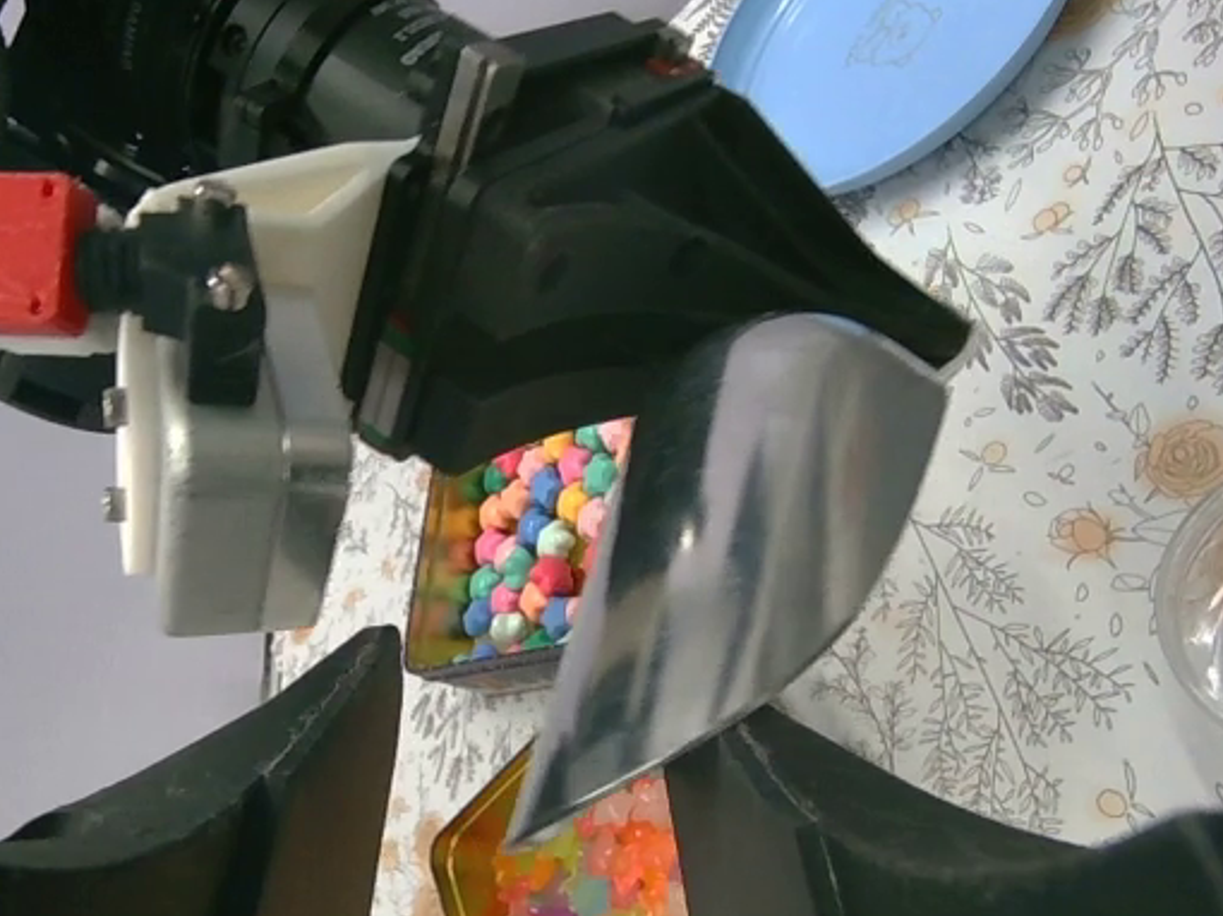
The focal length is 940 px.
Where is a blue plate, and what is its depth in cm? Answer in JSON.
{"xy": [871, 56], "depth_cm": 46.3}
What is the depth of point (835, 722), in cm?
36.8
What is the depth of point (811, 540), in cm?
13.1
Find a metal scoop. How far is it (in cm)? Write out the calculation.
Pixel: (780, 456)
Edges: (599, 556), (839, 632)
Size in pixels = sqrt((839 - 599)**2 + (632 - 556)**2) = 252 px
Physical size ~ 3.6 cm
Distance from the camera = focal length * physical size / size in pixels = 940 * 3.6 / 252 = 13.4 cm
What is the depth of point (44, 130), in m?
0.20
